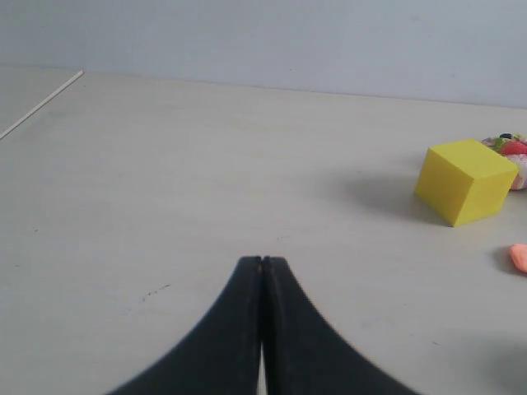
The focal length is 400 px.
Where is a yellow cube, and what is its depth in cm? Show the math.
Pixel: (465, 180)
Endpoints: (425, 158), (501, 206)
Size in pixels = sqrt((501 - 425)^2 + (206 - 158)^2) = 90 px
Actual size ≈ 9.0 cm
Distance = focal length * actual size / size in pixels = 400 * 9.0 / 90 = 40.0 cm
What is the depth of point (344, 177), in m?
0.462
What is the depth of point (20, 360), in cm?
27.1
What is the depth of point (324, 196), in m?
0.432
